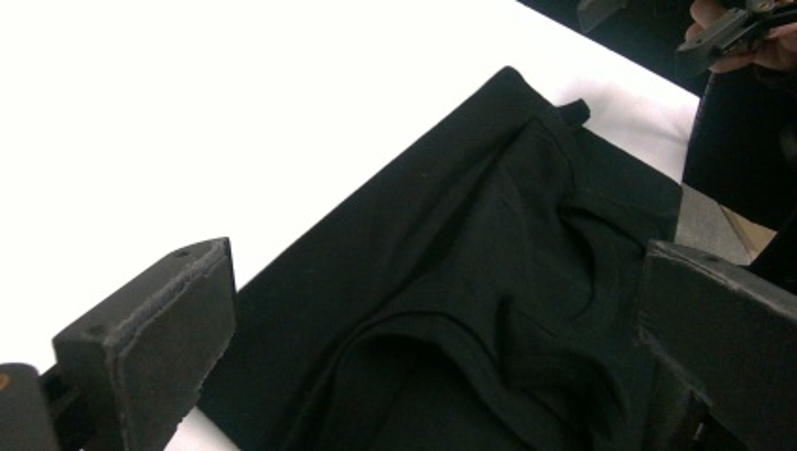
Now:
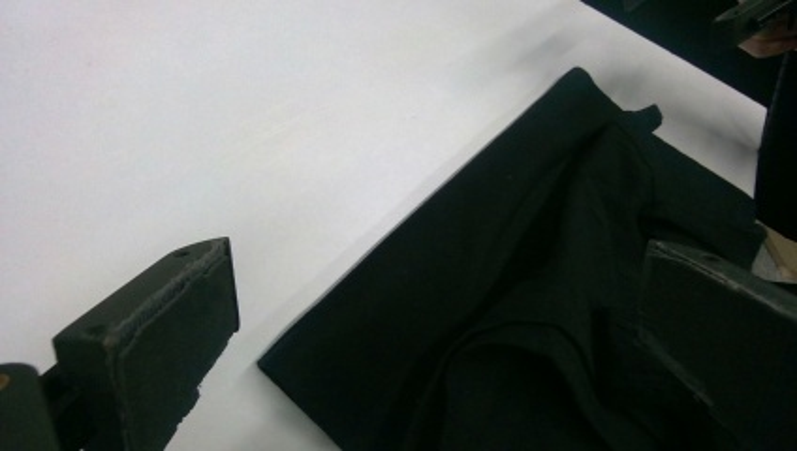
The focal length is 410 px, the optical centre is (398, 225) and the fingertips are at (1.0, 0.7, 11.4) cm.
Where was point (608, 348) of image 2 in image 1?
[507, 333]
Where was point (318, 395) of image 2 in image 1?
[217, 393]
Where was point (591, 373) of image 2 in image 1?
[490, 357]
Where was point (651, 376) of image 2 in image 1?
[548, 357]
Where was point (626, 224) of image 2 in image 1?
[545, 214]
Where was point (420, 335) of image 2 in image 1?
[322, 330]
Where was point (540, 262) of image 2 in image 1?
[448, 254]
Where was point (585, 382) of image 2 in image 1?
[483, 367]
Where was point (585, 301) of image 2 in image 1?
[488, 290]
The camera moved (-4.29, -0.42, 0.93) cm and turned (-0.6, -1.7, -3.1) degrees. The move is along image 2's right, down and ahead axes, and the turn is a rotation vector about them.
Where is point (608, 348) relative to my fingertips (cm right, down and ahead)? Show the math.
Match in image 1: (507, 333)
Lens distortion: small
Corrected for the turn = (507, 333) rotated by (0.6, 1.7, 3.1) degrees = (514, 335)
Shift in x = 514 - 608 = -94 px
Pixels from centre = 514 - 398 = 116 px
Depth = (focal length * move right - pixels from centre * move ahead) / shift = (410 * (-4.29) - 116 * 0.93) / (-94) = (-1758.9 - 107.88) / (-94) = -1866.78 / (-94) = 19.9 cm
Right of the camera = (x - centre x) * depth / focal length = (608 - 398) * 19.9 / 410 = 10.2 cm
Down from the camera = (y - centre y) * depth / focal length = (348 - 225) * 19.9 / 410 = 6.0 cm
From the fingertips = (right, down, depth) - fingertips = (10.2, 6.0, 19.9) - (1.0, 0.7, 11.4) = (9.2, 5.3, 8.5) cm
Would closing now pinch that exact spot? no
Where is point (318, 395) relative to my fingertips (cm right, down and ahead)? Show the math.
Match in image 1: (217, 393)
Lens distortion: small
Corrected for the turn = (217, 393) rotated by (0.6, 1.7, 3.1) degrees = (224, 376)
Shift in x = 224 - 318 = -94 px
Pixels from centre = 224 - 398 = -174 px
Depth = (focal length * move right - pixels from centre * move ahead) / shift = (410 * (-4.29) - (-174) * 0.93) / (-94) = (-1758.9 - (-161.82)) / (-94) = -1597.08 / (-94) = 17.0 cm
Right of the camera = (x - centre x) * depth / focal length = (318 - 398) * 17.0 / 410 = -3.3 cm
Down from the camera = (y - centre y) * depth / focal length = (395 - 225) * 17.0 / 410 = 7.0 cm
From the fingertips = (right, down, depth) - fingertips = (-3.3, 7.0, 17.0) - (1.0, 0.7, 11.4) = (-4.3, 6.3, 5.6) cm
Would closing now pinch that exact spot? no
